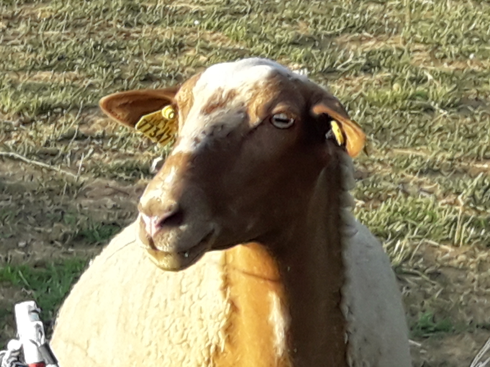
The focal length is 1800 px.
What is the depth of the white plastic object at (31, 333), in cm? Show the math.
Edges: (26, 300), (36, 365)
Actual size ≈ 5.1 cm
Size in pixels = √((36 - 26)² + (365 - 300)²) = 66 px
Distance from the camera = focal length × actual size / size in pixels = 1800 × 5.1 / 66 = 139.1 cm
